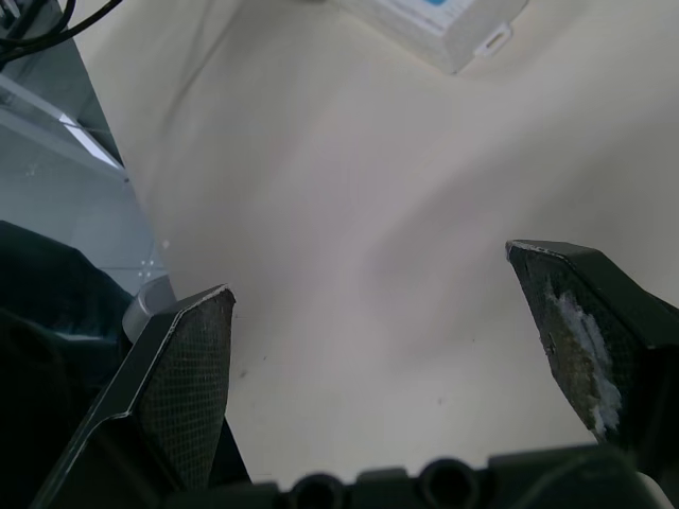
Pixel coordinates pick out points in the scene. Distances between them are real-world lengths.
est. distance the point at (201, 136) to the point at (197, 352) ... 218 mm
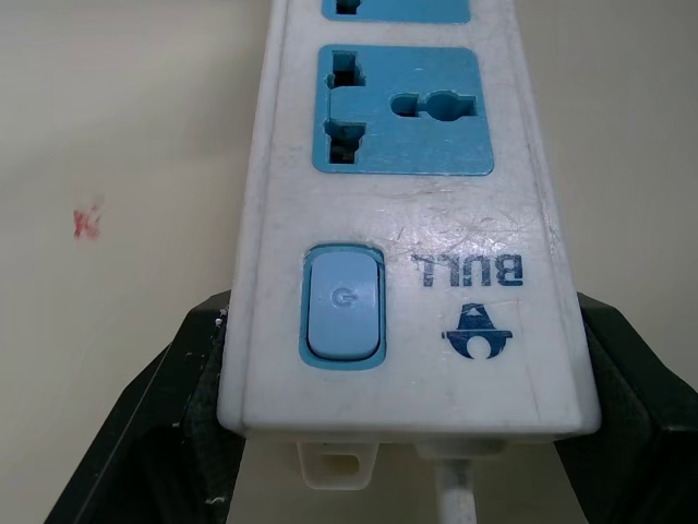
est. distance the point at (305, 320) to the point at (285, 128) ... 37 mm
